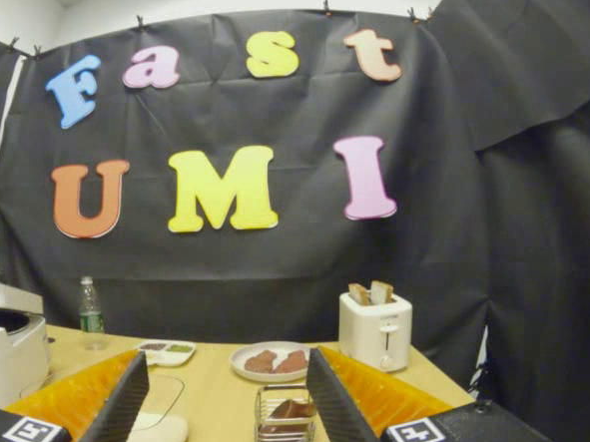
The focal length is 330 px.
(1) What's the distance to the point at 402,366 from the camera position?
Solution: 22.4 inches
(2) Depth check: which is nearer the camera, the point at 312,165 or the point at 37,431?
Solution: The point at 37,431
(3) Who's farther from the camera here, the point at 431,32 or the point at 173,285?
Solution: The point at 431,32
